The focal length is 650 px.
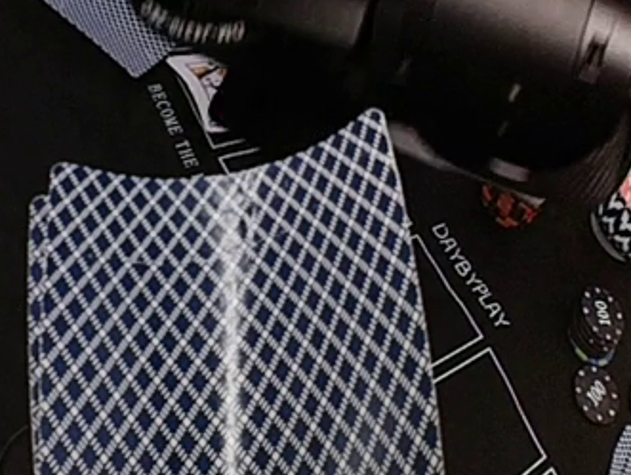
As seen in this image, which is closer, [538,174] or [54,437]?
[54,437]

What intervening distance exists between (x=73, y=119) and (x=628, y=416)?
0.369 meters

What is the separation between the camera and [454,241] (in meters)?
0.380

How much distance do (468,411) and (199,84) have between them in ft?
0.749

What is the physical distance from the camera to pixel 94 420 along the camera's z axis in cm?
7.5

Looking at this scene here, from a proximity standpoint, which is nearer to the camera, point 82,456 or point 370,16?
point 82,456

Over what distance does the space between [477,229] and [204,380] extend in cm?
33.5

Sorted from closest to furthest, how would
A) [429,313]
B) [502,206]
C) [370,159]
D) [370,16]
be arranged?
1. [370,159]
2. [370,16]
3. [429,313]
4. [502,206]

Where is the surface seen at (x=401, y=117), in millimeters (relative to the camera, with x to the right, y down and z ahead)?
(18, -25, 135)

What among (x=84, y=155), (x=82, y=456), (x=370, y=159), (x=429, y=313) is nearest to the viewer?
(x=82, y=456)

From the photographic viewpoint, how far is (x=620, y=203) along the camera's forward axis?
0.391 m

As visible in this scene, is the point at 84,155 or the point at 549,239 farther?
the point at 549,239

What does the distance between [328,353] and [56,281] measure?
37 millimetres

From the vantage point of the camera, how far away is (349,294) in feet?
0.281

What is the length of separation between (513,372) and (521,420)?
0.028 meters

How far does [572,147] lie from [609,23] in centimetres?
2.5

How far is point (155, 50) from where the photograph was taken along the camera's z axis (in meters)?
0.345

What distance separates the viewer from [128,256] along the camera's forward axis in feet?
0.280

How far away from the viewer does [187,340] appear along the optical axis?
81 mm

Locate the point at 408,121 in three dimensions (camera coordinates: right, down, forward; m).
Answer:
(0.020, -0.024, 0.135)

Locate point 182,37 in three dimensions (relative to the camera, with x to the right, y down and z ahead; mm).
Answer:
(-29, -44, 136)

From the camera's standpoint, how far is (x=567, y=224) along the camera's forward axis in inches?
17.18

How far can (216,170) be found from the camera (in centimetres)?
33.3
